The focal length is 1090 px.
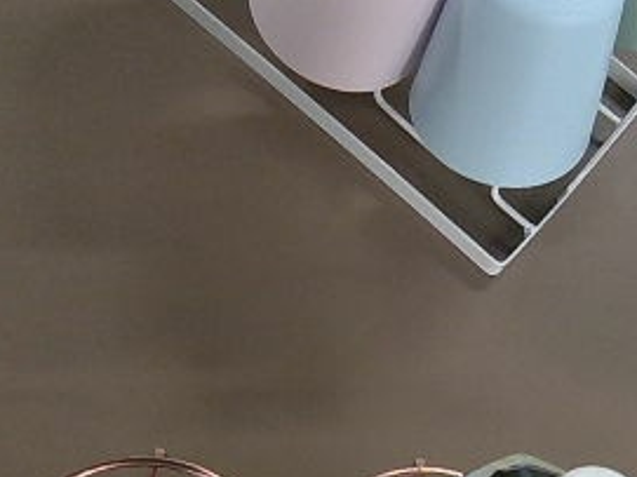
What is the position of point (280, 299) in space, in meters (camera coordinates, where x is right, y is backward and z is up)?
(-0.016, -0.491, -0.027)

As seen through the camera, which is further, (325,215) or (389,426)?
(325,215)

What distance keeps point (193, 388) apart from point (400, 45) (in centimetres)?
16.9

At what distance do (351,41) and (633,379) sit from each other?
210 millimetres

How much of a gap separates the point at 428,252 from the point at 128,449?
0.160 meters

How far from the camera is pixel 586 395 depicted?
0.493m

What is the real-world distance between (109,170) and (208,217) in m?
0.047

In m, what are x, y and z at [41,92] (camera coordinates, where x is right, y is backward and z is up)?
(-0.121, -0.512, 0.063)

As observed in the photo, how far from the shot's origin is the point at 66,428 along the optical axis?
0.460 m

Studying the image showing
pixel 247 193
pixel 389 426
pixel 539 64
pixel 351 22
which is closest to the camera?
pixel 539 64

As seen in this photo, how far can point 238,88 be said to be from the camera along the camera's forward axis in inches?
20.71

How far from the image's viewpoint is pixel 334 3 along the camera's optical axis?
1.322 ft

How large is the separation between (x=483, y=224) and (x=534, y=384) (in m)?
0.079

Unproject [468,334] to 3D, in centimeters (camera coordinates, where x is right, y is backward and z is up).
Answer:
(6.9, -49.7, -4.4)

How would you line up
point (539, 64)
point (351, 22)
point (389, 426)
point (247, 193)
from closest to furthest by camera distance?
point (539, 64), point (351, 22), point (389, 426), point (247, 193)

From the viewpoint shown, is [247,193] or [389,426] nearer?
[389,426]

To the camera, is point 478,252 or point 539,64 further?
point 478,252

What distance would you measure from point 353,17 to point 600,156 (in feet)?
0.580

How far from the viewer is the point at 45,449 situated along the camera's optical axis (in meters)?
0.456

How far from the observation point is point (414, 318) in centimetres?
49.6

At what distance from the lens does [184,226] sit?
0.498m

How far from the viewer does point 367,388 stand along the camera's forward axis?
48.2cm

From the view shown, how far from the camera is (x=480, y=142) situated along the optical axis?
0.412 meters
